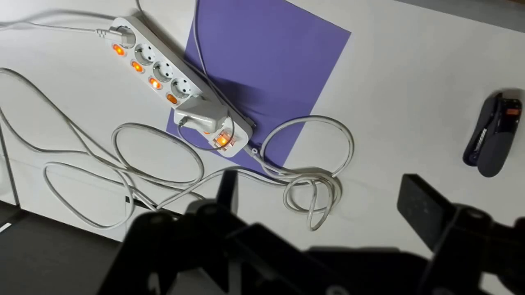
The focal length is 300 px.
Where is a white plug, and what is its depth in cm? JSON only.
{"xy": [123, 37], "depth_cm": 51.2}
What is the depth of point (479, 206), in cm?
58.7
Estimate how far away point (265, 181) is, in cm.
65.1
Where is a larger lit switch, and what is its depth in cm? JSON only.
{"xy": [222, 140], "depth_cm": 58.3}
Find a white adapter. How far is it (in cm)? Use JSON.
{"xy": [203, 114], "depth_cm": 49.0}
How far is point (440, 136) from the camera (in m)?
0.54
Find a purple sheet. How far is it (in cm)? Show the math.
Location: (270, 53)
Opposite edges: (198, 36), (319, 95)
Size in the image = sqrt((319 - 198)^2 + (95 - 36)^2) = 135 px
Physical size: about 24.3 cm
Distance = focal length * physical size / size in the image = 300 * 24.3 / 135 = 54.0 cm
